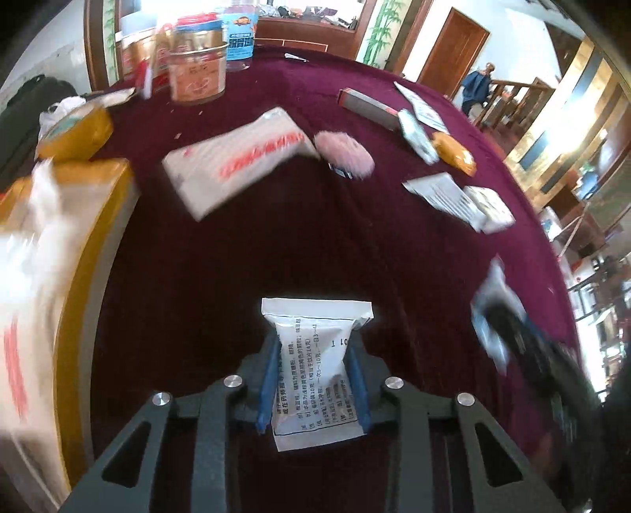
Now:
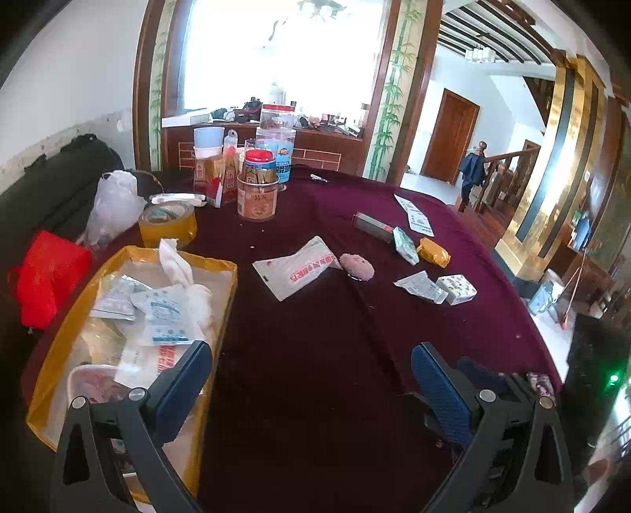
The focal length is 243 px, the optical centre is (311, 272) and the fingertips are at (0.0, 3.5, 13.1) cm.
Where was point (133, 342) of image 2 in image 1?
out of view
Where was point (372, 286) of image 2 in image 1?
[370, 189]
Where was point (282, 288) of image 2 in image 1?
[204, 192]
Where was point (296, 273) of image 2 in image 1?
[231, 164]
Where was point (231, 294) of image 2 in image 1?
[109, 216]
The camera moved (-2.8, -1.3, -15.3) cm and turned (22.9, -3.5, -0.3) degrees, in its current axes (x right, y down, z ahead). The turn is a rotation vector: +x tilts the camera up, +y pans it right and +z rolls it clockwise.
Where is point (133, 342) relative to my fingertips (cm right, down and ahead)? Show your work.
In image 1: out of view, so can't triangulate
Depth ≈ 17.5 cm
Right of the camera ≈ -16.7 cm
Down from the camera ≈ 6.6 cm
From the fingertips = (right, down, depth) - fingertips = (-16.7, 6.6, 17.5) - (0.0, 3.5, 13.1) = (-16.7, 3.1, 4.4) cm
Between the fingers? no
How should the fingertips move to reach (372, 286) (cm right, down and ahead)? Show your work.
In image 1: (370, 189)
Lens distortion: too large to triangulate
Depth ≈ 37.4 cm
Right of the camera ≈ 9.6 cm
Down from the camera ≈ 2.3 cm
From the fingertips = (right, down, depth) - fingertips = (9.6, 2.3, 37.4) - (0.0, 3.5, 13.1) = (9.6, -1.2, 24.3) cm
Between the fingers? no
